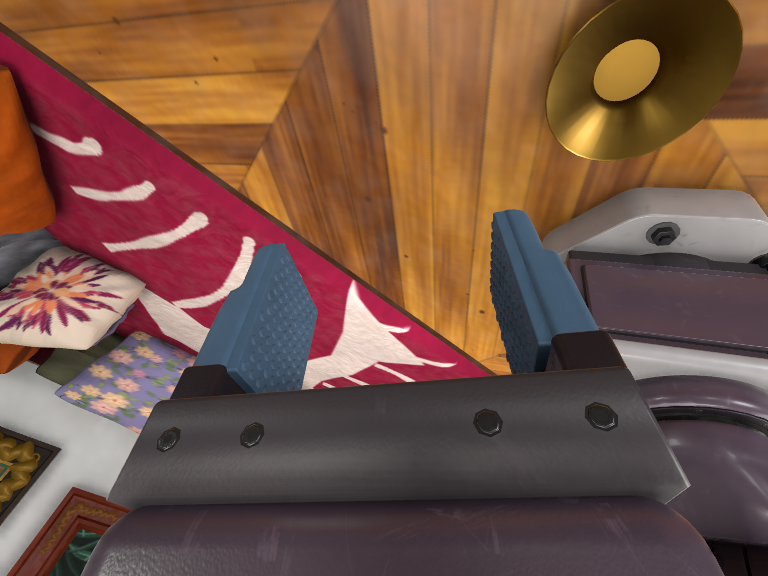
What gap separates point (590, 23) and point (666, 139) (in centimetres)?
11.4

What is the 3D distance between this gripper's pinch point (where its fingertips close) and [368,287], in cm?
44.7

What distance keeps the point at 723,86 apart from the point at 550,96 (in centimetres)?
11.3

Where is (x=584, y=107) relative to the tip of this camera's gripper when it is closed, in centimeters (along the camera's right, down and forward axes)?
(16.4, -14.4, 16.2)

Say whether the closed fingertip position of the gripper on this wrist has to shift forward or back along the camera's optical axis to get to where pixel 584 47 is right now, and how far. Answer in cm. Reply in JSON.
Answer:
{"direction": "forward", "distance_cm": 12.7}

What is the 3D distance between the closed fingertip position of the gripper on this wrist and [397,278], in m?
0.411

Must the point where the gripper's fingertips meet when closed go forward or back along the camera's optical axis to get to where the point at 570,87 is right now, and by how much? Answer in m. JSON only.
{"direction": "forward", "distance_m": 0.150}

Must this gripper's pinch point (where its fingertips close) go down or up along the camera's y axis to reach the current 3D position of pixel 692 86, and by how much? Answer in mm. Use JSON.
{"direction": "up", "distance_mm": 143}

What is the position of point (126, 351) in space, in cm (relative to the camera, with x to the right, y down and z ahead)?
(-97.4, 24.0, 132.5)

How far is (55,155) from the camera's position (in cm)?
75.3

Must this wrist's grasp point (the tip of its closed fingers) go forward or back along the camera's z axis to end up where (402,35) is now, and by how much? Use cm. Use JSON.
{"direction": "forward", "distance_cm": 17.2}

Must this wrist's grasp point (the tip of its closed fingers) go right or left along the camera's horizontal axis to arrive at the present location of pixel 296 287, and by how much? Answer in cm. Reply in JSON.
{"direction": "left", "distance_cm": 3.5}

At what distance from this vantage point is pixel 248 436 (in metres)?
0.066

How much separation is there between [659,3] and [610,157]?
105 mm

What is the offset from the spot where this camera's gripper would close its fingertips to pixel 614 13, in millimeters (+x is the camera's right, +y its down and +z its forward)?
(153, -179, 106)

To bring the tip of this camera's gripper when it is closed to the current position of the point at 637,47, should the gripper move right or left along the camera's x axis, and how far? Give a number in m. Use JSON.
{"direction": "right", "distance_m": 0.191}

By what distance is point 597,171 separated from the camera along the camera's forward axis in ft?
1.139

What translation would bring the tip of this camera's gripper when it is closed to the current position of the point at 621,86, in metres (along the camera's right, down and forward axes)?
(0.192, -0.159, 0.158)

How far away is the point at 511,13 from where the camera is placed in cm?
27.5

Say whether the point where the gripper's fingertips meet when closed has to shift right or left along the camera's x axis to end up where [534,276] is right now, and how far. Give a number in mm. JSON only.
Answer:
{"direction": "right", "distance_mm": 35}
